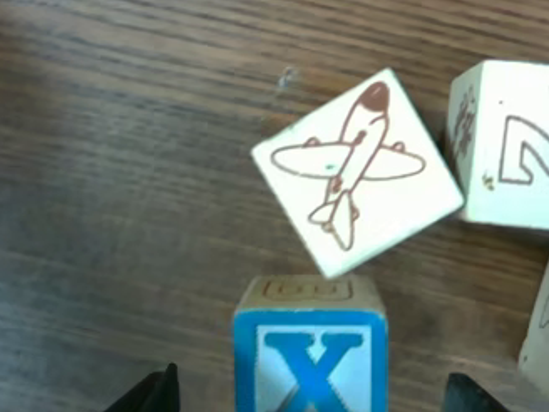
Question: would the airplane cube at (354, 168) be more than 5 cm across
Return JSON.
Answer: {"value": false}

Question: How far from the camera would you say the airplane cube at (354, 168) is, in cm? Return JSON.
Answer: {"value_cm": 10.1}

